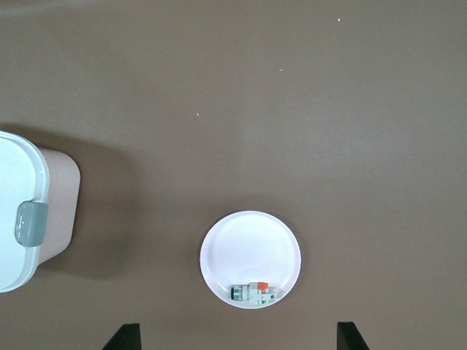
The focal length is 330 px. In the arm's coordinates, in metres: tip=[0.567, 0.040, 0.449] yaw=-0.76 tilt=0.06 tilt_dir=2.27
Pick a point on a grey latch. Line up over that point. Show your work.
Grey latch: pixel (32, 213)
Where the gripper would land: (267, 213)
Gap right in the image ≈ -0.330 m
Gap up in the image ≈ 0.021 m
Image right, in the arm's axes = (cos(yaw), sin(yaw)) = (cos(-0.76), sin(-0.76)) = (0.725, -0.689)
Image up, in the arm's axes = (-sin(yaw), cos(yaw)) = (0.689, 0.725)
Move = gap right × image right + gap up × image up = -0.330 × (0.725, -0.689) + 0.021 × (0.689, 0.725) = (-0.225, 0.243) m
New position = tip + move = (0.567, 0.040) + (-0.225, 0.243) = (0.342, 0.283) m
Length of the move = √((-0.225)² + 0.243²) = 0.331 m
Lined up before the move (within 0.02 m)? 0.331 ≥ 0.02, so no
